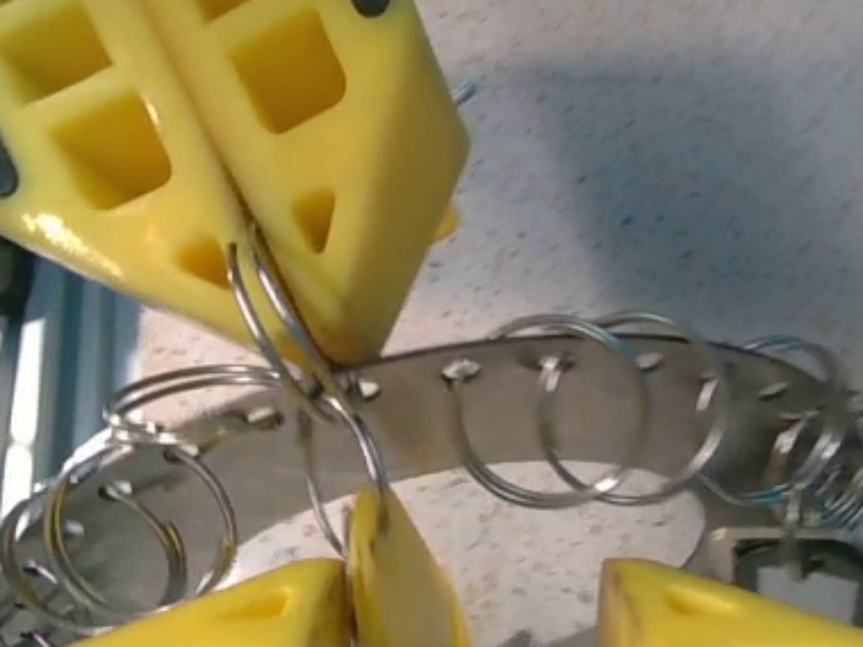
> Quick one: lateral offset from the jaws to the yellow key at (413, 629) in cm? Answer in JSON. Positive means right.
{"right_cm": -0.7}
